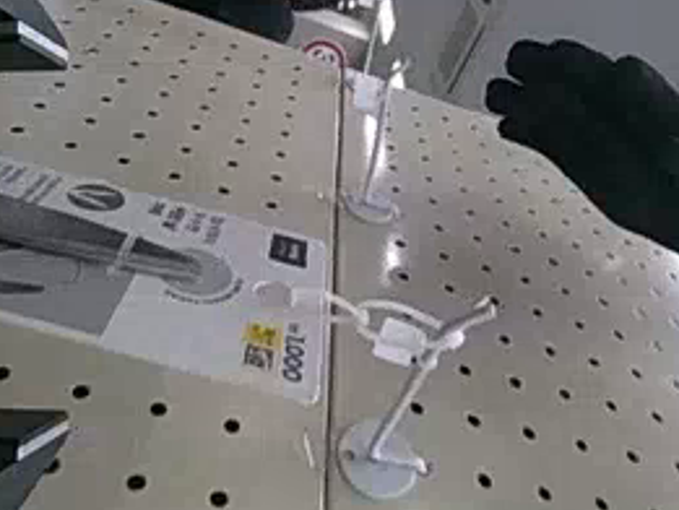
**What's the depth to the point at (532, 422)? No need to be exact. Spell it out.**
twenty-eight centimetres

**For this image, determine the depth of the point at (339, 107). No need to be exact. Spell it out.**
forty-six centimetres

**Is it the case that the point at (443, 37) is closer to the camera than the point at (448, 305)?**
no

